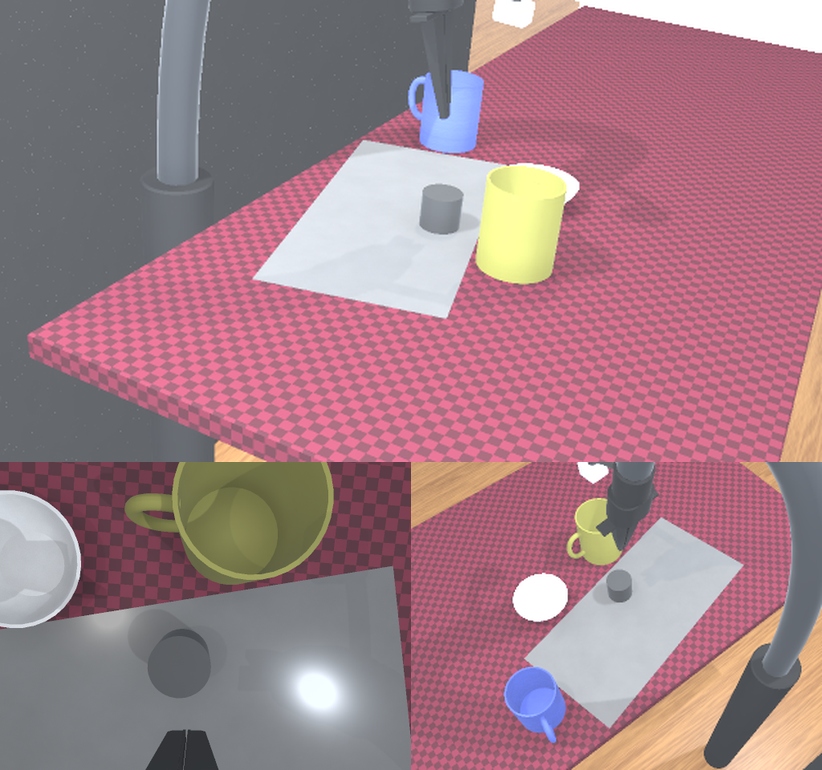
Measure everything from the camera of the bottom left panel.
**Point 360,684 or the cylinder at 180,664, which one's closer? Answer in a sentence.**
The cylinder at 180,664 is nearer the lens.

**Depth reading at point 108,582? Tell me briefly.**
Around 0.265 meters.

**Estimate the camera's range to the bowl at 34,560. Tell me briefly.**
Roughly 0.257 meters.

**camera to point 288,762 distance pls
Tell me briefly.**
Close to 0.284 meters.

**How far away does the mug at 243,515 sit from the point where this was shot? Answer in a sentence.**
I'd estimate 0.259 meters.

